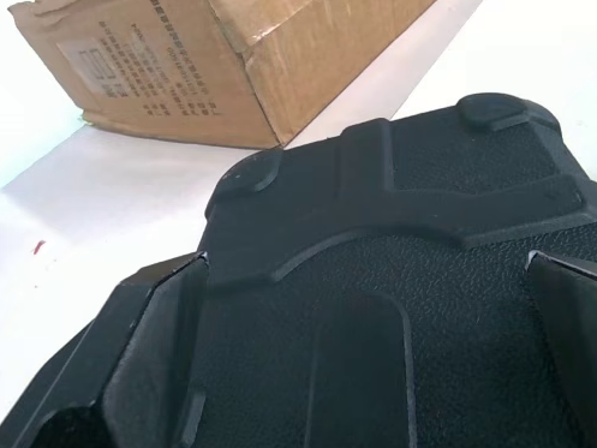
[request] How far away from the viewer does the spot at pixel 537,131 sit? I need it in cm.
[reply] 13.9 centimetres
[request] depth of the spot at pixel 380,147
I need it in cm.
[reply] 16.1 centimetres
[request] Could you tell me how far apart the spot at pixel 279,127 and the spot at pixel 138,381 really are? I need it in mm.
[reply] 269 millimetres
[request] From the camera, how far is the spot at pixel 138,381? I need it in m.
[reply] 0.067 metres
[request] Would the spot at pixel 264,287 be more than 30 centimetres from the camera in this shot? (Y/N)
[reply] N
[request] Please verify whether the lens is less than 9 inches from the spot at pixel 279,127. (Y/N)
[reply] N
